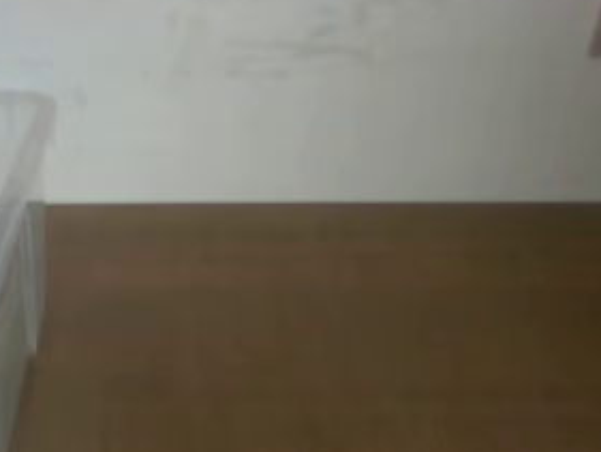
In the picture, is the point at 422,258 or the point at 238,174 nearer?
the point at 422,258

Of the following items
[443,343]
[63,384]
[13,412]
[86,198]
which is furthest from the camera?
[86,198]

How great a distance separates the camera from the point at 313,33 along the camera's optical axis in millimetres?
567

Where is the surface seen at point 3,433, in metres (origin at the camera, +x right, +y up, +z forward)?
(-0.140, -0.098, 0.304)

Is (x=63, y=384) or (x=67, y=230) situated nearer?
(x=63, y=384)

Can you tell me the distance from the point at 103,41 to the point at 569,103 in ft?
1.241

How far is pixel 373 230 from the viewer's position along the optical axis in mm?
593

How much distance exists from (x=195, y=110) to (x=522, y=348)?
12.02 inches

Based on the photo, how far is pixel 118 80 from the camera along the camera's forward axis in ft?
1.835

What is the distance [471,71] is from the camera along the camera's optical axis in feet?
1.967

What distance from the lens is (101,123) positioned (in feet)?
1.880

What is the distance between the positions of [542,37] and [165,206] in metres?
0.324

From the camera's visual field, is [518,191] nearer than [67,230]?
No

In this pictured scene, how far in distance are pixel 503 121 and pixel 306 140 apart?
15.9cm

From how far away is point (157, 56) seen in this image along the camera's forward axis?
55.7 centimetres

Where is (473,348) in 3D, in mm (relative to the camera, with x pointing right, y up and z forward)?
(102, -75, 449)

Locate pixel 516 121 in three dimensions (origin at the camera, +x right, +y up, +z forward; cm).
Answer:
(17.1, 8.4, 62.5)

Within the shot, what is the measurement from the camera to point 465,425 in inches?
15.03

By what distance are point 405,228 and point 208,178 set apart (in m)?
0.169

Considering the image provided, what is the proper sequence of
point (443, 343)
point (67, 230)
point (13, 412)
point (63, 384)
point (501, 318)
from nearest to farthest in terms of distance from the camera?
point (13, 412), point (63, 384), point (443, 343), point (501, 318), point (67, 230)

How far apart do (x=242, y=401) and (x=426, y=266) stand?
0.705 feet

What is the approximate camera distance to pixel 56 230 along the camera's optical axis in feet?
1.802

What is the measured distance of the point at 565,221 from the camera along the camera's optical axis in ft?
2.089
